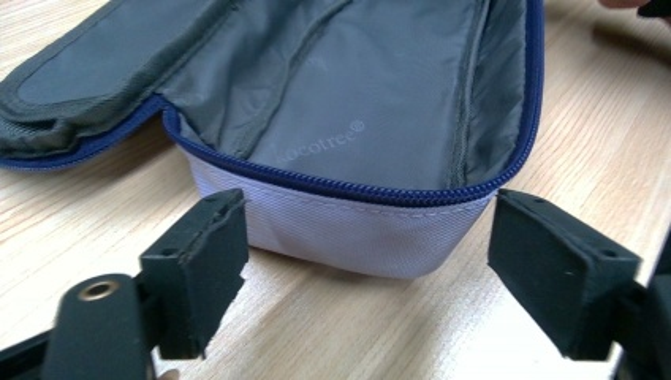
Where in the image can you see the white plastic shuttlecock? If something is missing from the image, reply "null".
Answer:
null
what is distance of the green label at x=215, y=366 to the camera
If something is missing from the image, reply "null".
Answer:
null
